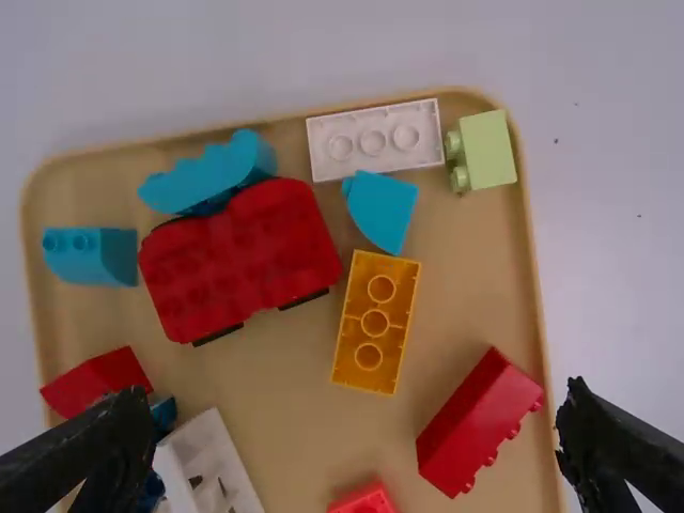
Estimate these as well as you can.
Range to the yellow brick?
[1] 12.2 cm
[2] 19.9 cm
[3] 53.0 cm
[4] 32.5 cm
[2] 19.9 cm
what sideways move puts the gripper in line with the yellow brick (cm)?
right: 1.1 cm
